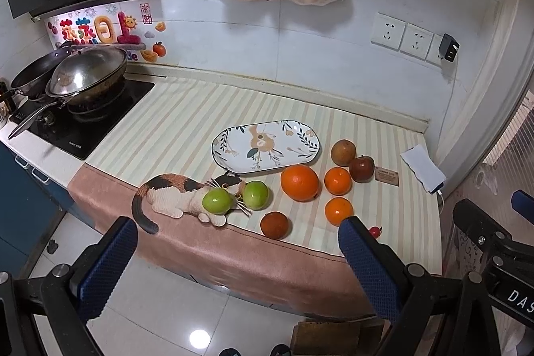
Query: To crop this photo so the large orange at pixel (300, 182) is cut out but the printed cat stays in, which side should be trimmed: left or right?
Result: Right.
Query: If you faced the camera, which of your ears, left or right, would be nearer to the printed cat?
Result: Right.
